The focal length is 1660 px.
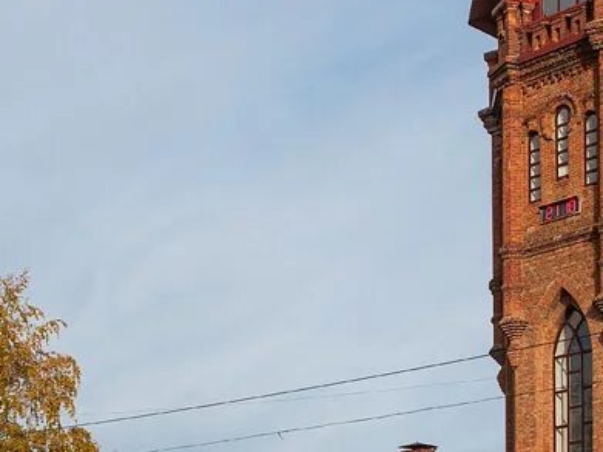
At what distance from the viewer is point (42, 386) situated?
45150 mm

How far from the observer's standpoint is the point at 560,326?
143 feet

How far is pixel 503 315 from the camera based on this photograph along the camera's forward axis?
44.1 metres

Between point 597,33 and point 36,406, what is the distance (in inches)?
706

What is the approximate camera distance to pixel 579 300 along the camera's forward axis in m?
42.5

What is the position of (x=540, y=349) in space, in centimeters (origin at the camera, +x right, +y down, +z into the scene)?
(628, 324, 4331)

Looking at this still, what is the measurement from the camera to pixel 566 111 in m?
44.1

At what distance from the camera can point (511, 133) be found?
148 feet

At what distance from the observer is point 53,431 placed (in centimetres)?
4491

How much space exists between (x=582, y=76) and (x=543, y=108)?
5.11 feet

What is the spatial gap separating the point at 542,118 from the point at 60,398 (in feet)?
49.6

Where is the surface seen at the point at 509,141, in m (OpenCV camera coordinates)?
(5.66, -2.30, 45.15)

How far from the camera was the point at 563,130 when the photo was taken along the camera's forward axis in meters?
44.1

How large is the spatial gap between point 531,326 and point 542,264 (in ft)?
5.49

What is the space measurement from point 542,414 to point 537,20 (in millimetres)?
10710

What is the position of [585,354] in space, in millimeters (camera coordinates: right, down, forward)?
(7366, 3315, 42739)

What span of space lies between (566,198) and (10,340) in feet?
50.6

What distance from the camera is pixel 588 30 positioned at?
141 ft
